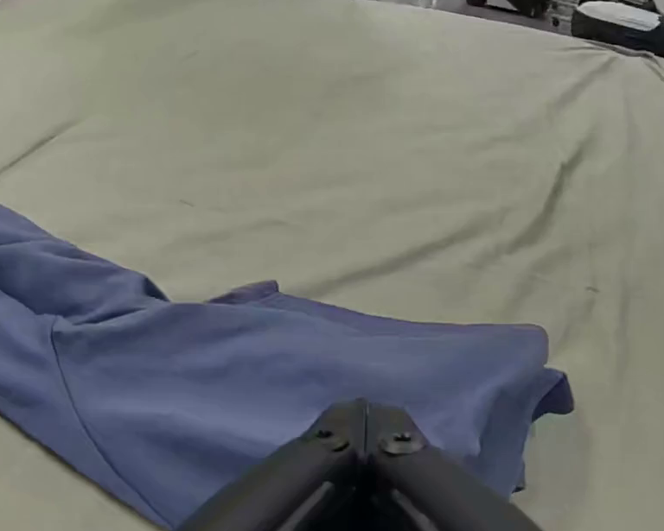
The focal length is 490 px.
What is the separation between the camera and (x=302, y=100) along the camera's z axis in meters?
0.51

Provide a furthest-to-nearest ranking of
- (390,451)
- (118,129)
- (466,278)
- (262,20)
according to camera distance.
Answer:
(262,20) > (118,129) > (466,278) > (390,451)

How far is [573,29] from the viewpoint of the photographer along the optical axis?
8.092 ft

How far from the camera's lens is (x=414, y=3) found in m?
3.05

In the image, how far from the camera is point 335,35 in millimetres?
711

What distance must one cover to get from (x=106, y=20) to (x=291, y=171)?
24.65 inches

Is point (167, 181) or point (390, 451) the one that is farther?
point (167, 181)

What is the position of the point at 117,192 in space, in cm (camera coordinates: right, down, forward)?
(-16.9, -5.2, 36.1)

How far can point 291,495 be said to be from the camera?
7.6 cm

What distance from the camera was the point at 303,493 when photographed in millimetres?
77

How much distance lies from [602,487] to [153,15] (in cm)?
92.4

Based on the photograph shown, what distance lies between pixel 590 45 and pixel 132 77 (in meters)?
0.86

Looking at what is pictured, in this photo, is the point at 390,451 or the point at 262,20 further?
the point at 262,20

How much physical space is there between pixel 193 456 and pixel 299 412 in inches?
1.68

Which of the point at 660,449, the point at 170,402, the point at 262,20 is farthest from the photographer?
the point at 262,20

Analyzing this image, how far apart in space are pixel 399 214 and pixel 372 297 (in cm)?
8.9

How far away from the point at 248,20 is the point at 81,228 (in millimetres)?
587

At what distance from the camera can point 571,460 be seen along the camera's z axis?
0.714ft

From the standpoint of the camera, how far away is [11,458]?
0.20 meters

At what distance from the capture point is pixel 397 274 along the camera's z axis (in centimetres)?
31.4

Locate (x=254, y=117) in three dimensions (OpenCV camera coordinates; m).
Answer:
(-0.079, -0.145, 0.470)

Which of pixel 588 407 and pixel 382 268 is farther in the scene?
pixel 382 268

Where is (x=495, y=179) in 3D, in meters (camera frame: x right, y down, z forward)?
(0.143, -0.074, 0.408)
